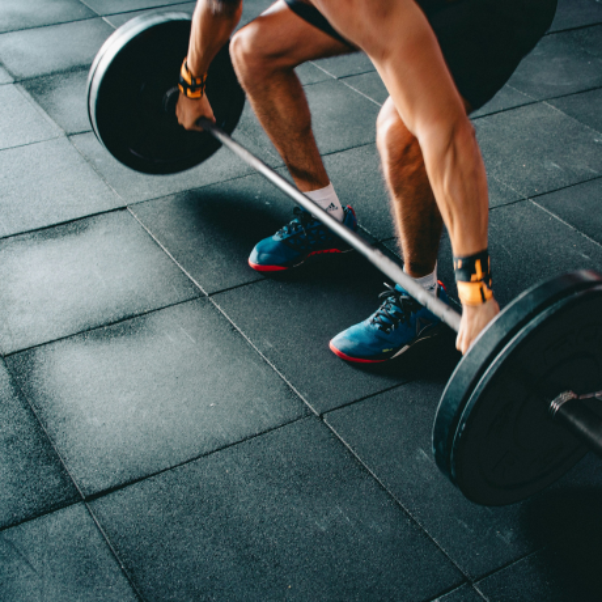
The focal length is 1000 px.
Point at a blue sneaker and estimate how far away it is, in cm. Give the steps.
Position in the image: (388, 329)
Edges: (338, 355), (446, 297)
Size in pixels = √((446 − 338)² + (355 − 297)²) = 123 px
Actual size ≈ 27.7 cm
Depth = focal length × actual size / size in pixels = 1000 × 27.7 / 123 = 225.2 cm
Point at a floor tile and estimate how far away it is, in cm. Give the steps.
Position in the image: (152, 394)
Edges: (32, 402), (283, 381)
Size in pixels = √((283 − 32)² + (402 − 381)²) = 252 px
Actual size ≈ 54.8 cm
Depth = focal length × actual size / size in pixels = 1000 × 54.8 / 252 = 217.5 cm
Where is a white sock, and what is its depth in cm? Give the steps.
Position in the image: (327, 200)
Edges: (312, 190), (342, 215)
Size in pixels = √((342 − 312)² + (215 − 190)²) = 39 px
Actual size ≈ 9.6 cm
Depth = focal length × actual size / size in pixels = 1000 × 9.6 / 39 = 246.2 cm
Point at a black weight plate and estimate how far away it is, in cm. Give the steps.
Position in the image: (149, 100)
Edges: (134, 18), (176, 172)
Size in pixels = √((176 − 134)² + (172 − 18)²) = 160 px
Actual size ≈ 41.2 cm
Depth = focal length × actual size / size in pixels = 1000 × 41.2 / 160 = 257.5 cm
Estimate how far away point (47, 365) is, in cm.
223.8
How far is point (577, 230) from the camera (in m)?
2.690
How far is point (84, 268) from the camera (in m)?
2.516
